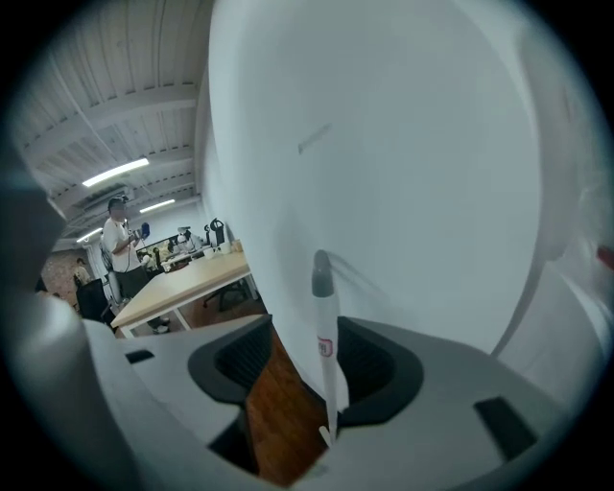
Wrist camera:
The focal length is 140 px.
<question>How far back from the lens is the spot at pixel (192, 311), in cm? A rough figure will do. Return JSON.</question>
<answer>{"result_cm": 177}</answer>
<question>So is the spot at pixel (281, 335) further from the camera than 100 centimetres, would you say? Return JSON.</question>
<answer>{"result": false}</answer>
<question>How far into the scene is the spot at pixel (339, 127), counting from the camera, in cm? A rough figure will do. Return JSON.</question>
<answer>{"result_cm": 9}</answer>
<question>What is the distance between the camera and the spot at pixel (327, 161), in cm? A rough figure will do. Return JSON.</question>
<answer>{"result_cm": 11}</answer>
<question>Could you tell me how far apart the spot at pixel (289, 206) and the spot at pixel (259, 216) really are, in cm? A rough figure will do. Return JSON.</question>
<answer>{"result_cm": 10}</answer>
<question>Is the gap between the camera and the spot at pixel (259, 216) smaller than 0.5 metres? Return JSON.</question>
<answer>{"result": true}</answer>
